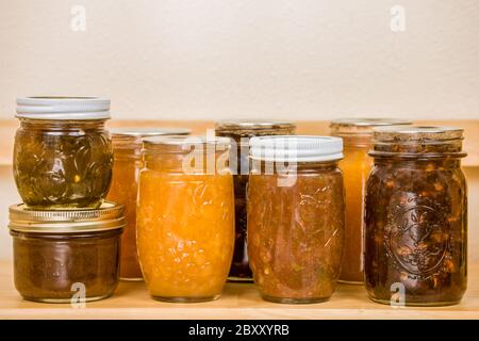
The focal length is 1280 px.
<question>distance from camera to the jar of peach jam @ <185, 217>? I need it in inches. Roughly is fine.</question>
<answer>around 38 inches</answer>
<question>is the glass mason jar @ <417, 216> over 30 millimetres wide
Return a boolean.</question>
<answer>true</answer>
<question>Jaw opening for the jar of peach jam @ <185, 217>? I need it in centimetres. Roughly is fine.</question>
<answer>around 7 centimetres</answer>
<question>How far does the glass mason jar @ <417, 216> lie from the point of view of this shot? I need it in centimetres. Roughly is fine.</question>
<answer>around 95 centimetres</answer>
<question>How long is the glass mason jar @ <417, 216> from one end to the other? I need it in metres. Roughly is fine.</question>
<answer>around 0.13 metres</answer>
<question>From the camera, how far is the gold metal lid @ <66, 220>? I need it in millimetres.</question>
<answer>around 977 millimetres</answer>
